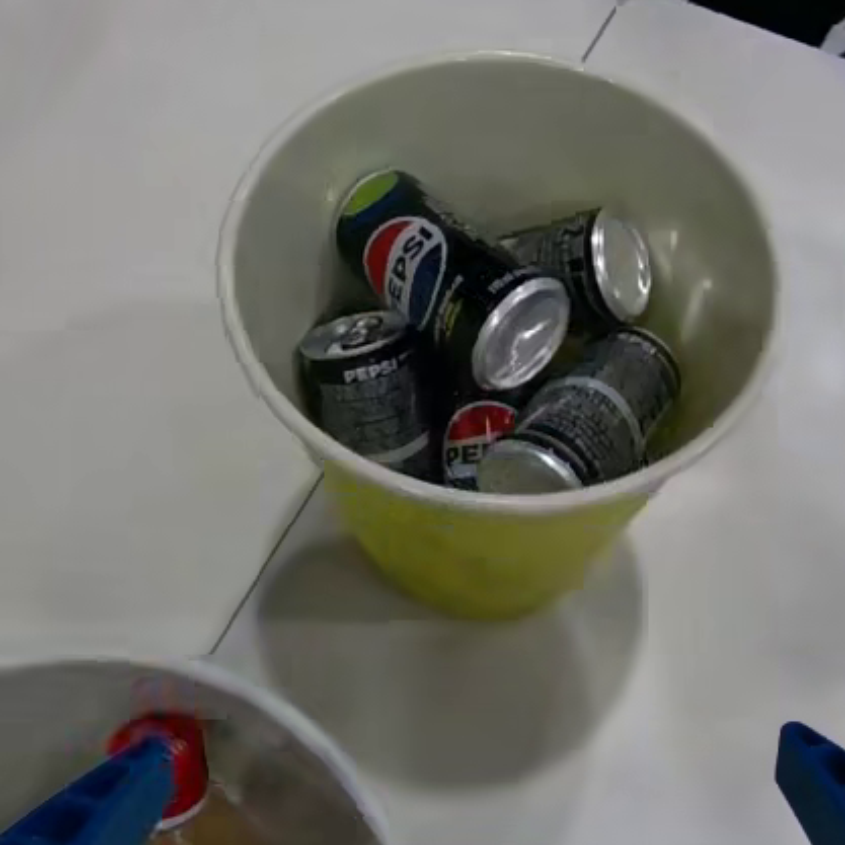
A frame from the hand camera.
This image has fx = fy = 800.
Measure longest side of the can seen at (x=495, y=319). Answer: Somewhere around 11 cm.
